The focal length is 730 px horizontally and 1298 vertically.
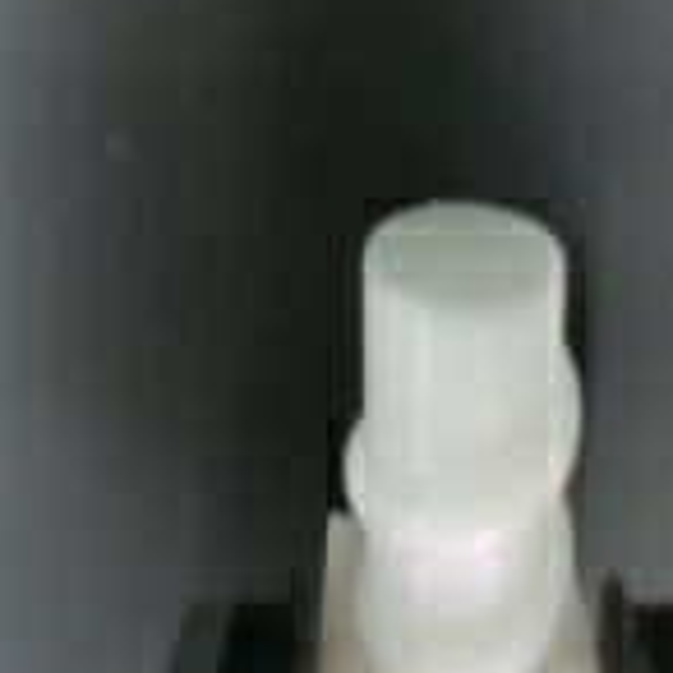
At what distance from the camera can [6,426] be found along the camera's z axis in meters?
0.10

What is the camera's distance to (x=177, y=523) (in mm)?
97

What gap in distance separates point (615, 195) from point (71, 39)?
6.5 centimetres

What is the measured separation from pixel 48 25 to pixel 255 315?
0.098 feet

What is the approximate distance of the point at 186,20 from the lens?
0.276 feet

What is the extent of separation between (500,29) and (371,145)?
17 millimetres

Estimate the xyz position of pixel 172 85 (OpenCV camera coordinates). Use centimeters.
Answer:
(-1.9, -1.6, 8.6)

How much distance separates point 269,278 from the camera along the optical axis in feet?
0.30

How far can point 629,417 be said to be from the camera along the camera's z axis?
0.304 feet

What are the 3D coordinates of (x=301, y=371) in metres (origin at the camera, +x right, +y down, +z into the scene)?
(-0.004, 0.002, 0.093)

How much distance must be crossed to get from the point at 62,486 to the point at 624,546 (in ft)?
0.24

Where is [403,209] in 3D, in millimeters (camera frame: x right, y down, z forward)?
(8, -9, 88)

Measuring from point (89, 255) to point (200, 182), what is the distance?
1.4 cm

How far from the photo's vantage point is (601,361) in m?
0.09

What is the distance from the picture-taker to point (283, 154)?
8.8 cm

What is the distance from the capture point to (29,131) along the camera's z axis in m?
0.09

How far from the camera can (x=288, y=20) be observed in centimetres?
8.4
